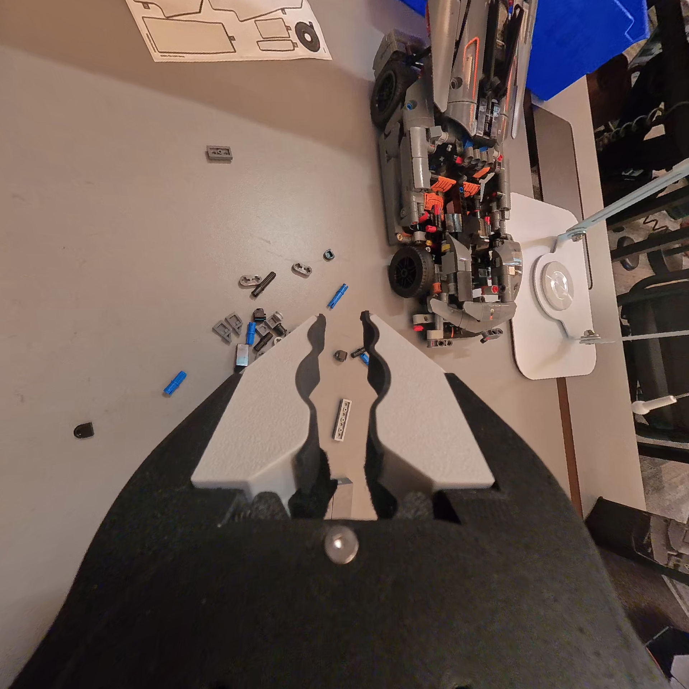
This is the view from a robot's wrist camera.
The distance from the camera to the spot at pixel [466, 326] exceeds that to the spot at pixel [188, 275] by 5.5 centimetres.
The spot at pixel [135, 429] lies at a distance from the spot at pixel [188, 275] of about 10.3 centimetres.
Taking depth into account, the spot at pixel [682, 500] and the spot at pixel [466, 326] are 313.2 centimetres apart.
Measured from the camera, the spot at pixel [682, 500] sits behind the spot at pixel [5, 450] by 190.6 centimetres.
